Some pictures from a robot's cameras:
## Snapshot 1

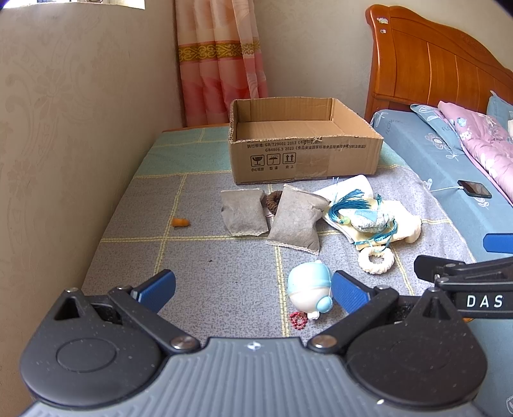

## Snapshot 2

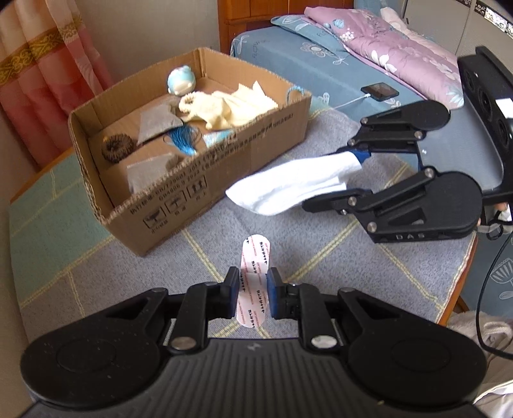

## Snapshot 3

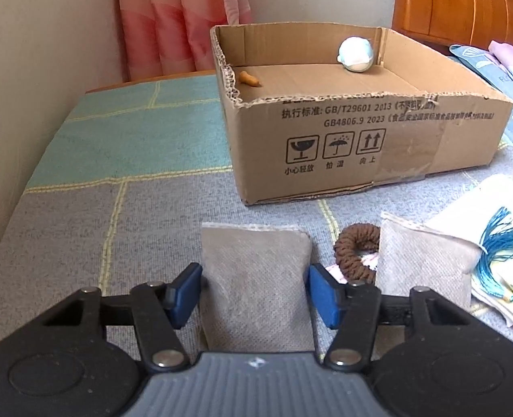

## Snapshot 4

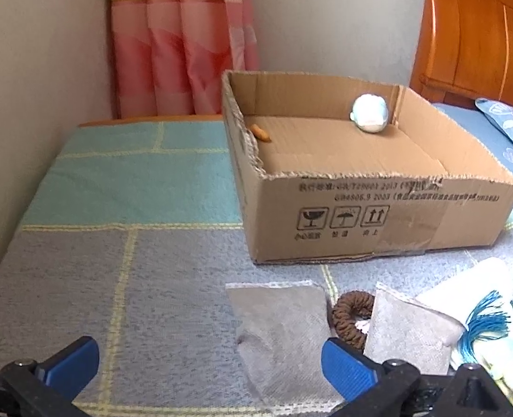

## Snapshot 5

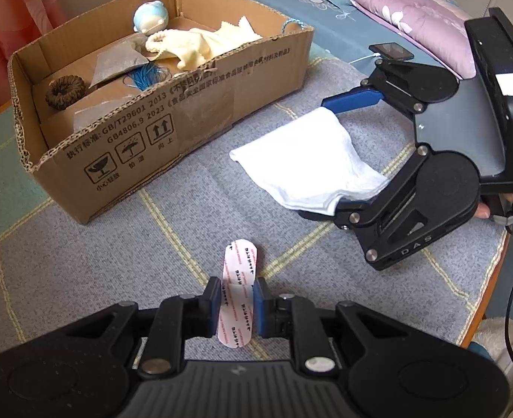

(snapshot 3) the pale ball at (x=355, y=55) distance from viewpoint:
34cm.
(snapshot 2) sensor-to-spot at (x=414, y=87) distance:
64cm.
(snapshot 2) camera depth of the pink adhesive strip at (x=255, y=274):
17cm.
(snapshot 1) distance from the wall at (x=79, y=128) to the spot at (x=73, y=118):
2cm.
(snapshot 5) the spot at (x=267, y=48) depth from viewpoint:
20cm.
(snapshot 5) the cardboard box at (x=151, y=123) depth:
17cm.
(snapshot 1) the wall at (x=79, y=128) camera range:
27cm.
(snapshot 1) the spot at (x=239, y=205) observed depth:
32cm.
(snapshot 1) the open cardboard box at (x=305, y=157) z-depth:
36cm.
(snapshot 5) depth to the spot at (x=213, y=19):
30cm.
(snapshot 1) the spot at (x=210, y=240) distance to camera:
31cm.
